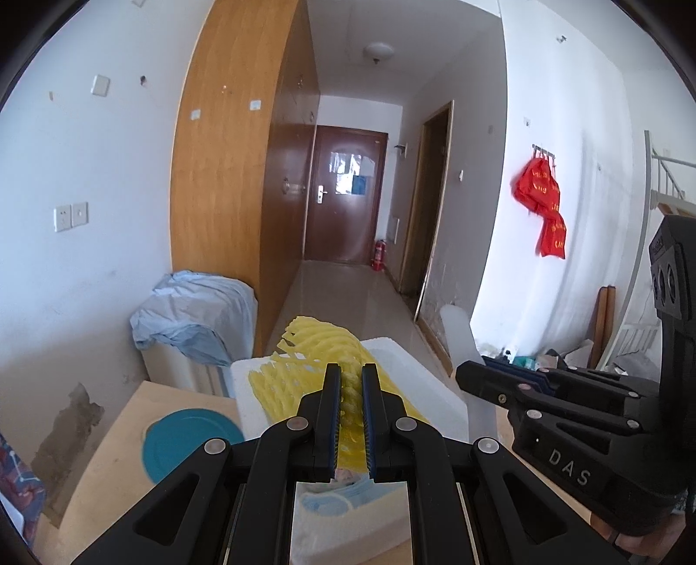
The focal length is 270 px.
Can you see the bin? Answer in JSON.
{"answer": true}
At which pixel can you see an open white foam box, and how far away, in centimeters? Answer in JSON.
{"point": [435, 396], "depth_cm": 22.4}
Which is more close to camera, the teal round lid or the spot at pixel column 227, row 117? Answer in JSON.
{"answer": "teal round lid"}
